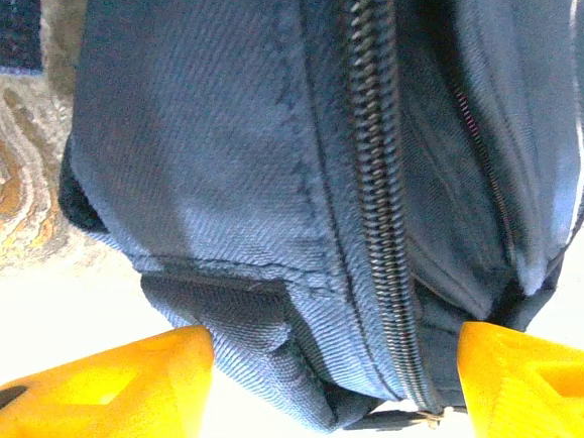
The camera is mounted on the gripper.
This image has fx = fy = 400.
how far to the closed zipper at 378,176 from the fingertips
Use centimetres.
About 4.9 centimetres from the closed zipper at 378,176.
